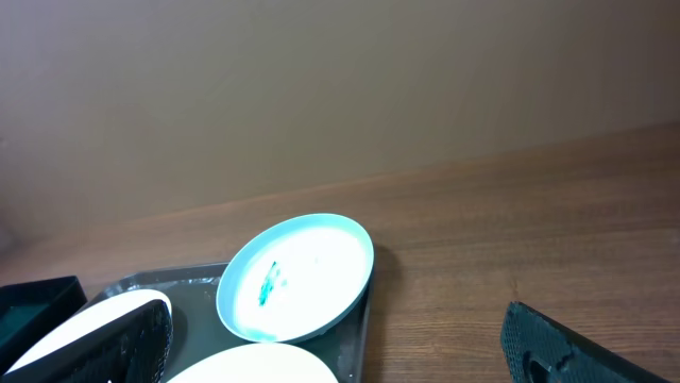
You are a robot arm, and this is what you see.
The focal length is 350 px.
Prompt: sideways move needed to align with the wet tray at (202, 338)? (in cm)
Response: Left 14.5 centimeters

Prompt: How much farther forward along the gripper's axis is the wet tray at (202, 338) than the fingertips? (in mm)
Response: Roughly 194 millimeters

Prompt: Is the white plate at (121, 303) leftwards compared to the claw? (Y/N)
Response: Y

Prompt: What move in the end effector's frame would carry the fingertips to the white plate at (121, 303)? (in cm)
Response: Left 27.6 centimeters / down 24.0 centimeters / forward 26.2 centimeters

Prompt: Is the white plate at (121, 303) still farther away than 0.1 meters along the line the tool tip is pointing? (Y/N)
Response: Y

